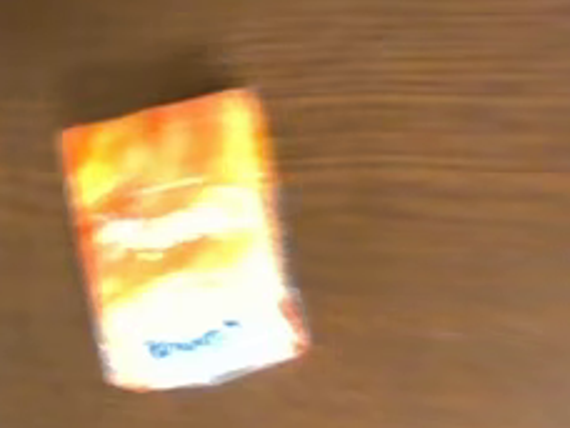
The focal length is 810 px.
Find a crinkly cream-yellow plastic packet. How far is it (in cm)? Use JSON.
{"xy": [168, 166], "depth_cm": 21.9}
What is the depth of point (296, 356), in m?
0.24
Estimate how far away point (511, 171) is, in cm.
22.6
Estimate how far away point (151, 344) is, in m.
0.22
